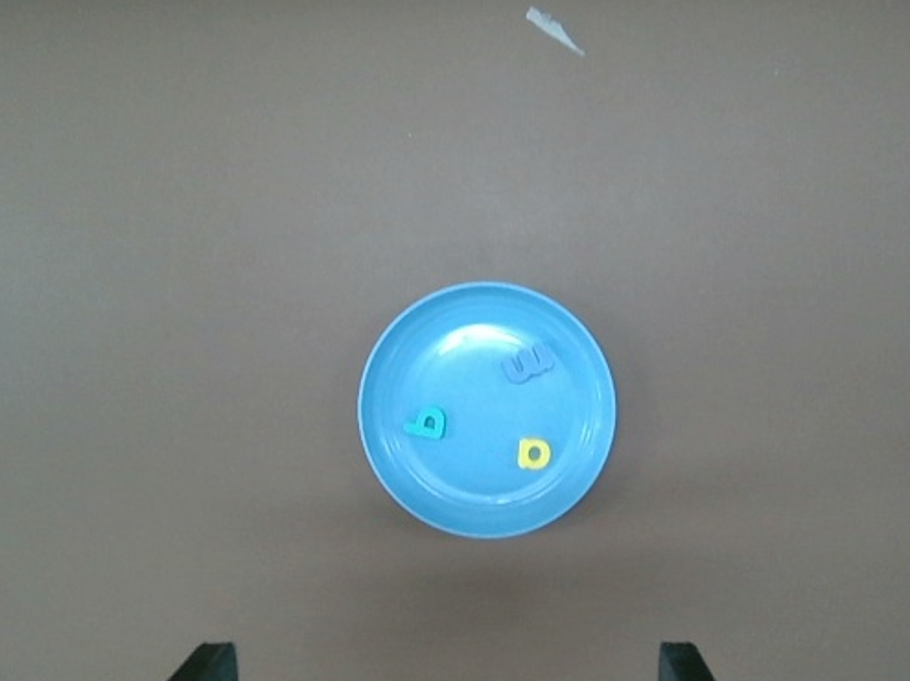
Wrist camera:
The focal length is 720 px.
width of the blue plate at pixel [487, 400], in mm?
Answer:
196 millimeters
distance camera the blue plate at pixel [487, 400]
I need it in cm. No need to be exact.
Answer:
57 centimeters
